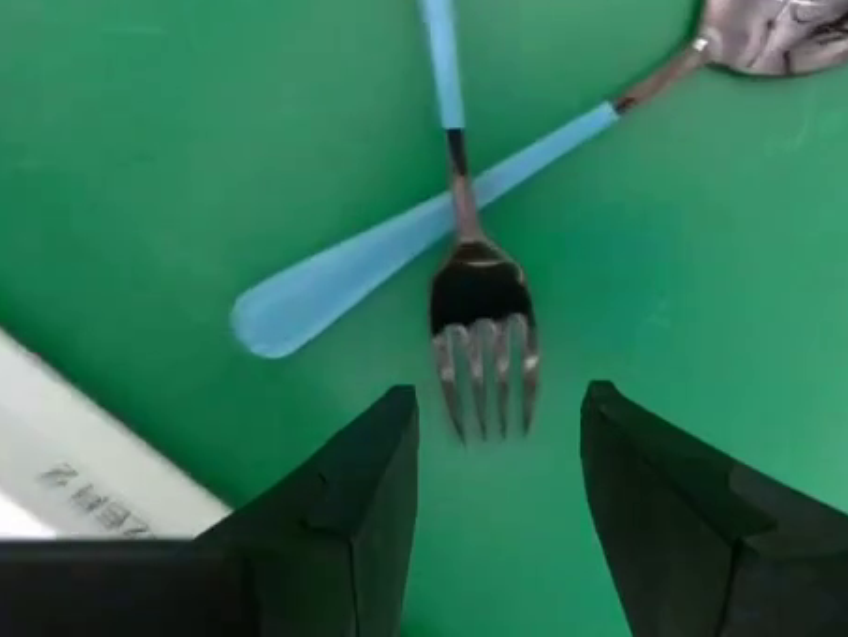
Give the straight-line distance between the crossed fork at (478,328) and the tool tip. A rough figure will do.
Right now, the crossed fork at (478,328) is 3 centimeters from the gripper tips.
